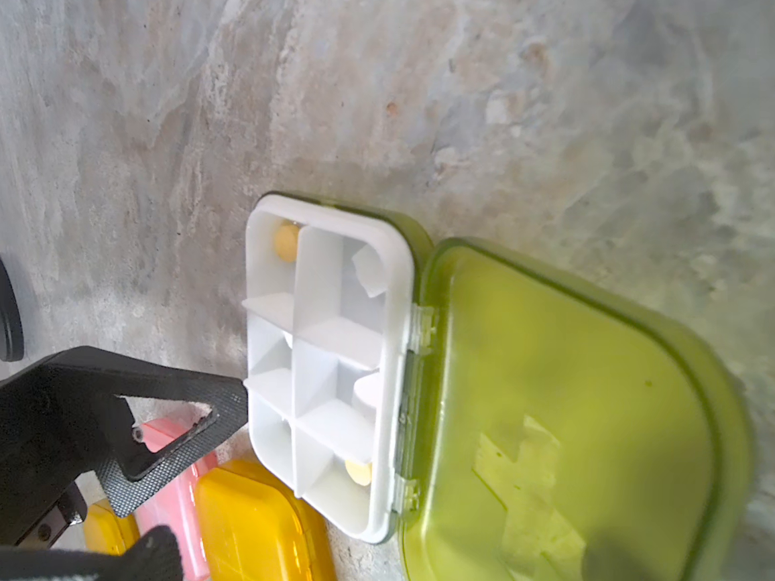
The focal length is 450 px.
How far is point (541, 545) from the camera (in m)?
0.116
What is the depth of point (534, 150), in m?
0.101
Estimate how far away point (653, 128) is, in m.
0.086
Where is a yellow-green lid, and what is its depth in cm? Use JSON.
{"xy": [576, 463], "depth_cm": 10.6}
